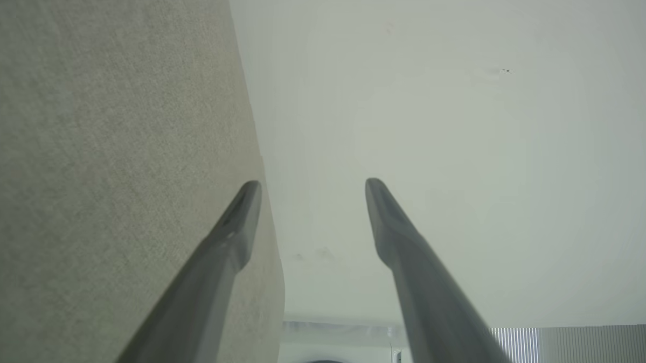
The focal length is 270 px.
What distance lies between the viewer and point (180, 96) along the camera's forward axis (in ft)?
0.690

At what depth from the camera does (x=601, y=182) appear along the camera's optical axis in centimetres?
66.7

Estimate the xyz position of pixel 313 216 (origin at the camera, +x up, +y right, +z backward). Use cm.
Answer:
(-11.1, -3.2, -84.2)

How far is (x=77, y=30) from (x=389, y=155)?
648 mm

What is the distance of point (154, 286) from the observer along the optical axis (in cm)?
19.1

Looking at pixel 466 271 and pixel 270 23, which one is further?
pixel 466 271

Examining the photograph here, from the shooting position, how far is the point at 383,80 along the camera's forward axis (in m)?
0.581

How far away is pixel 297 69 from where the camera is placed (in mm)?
575

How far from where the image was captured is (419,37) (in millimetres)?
526

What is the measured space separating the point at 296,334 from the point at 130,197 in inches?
49.05

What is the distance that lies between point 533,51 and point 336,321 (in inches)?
47.97

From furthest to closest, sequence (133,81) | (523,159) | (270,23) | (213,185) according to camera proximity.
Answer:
1. (523,159)
2. (270,23)
3. (213,185)
4. (133,81)

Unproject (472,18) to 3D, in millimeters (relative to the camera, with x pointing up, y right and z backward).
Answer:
(328, 301, -499)

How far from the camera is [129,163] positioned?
163 millimetres

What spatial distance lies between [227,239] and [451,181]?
0.754m

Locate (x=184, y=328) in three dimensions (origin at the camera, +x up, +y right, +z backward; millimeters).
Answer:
(-32, -30, -57)

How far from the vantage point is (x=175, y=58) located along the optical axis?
0.670 ft

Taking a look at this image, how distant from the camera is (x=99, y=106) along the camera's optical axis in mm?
141

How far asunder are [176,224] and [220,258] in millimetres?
166

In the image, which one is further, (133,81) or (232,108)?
(232,108)

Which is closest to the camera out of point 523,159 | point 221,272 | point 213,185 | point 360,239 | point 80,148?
point 221,272

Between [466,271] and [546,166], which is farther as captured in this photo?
[466,271]

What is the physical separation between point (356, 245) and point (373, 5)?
70.6cm
